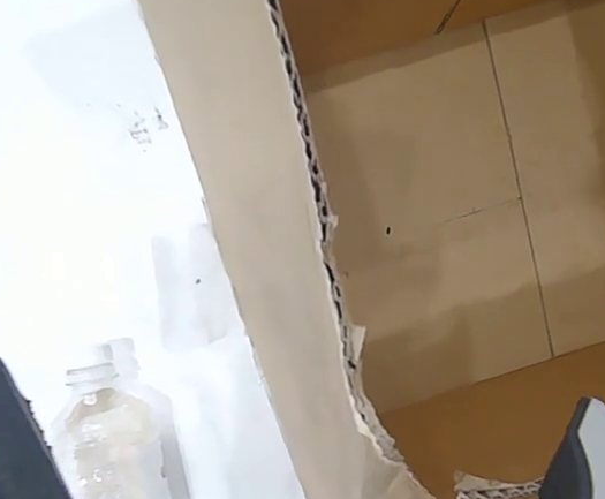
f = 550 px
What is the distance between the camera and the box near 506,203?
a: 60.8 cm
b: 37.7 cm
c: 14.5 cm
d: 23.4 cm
b
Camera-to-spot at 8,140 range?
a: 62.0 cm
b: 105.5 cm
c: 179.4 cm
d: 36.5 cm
d
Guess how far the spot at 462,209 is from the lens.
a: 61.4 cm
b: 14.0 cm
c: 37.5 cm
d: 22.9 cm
c
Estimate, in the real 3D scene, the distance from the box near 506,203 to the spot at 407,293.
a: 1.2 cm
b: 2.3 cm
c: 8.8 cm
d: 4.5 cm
c
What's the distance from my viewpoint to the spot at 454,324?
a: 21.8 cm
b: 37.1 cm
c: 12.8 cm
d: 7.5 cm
b
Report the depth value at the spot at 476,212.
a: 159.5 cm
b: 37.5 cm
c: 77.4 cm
b
